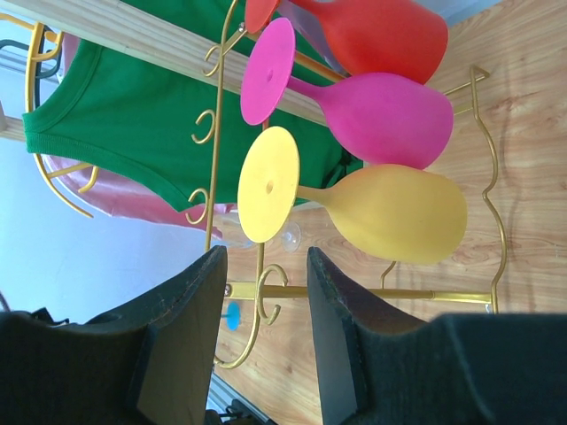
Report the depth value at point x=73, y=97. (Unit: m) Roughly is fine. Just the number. 0.39
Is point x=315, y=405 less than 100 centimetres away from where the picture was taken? yes
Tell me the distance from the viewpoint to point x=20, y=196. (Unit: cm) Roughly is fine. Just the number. 80
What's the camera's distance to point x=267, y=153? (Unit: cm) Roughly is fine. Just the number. 23
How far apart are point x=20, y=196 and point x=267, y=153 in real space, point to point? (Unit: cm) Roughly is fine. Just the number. 83
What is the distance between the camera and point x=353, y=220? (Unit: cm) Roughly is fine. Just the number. 26
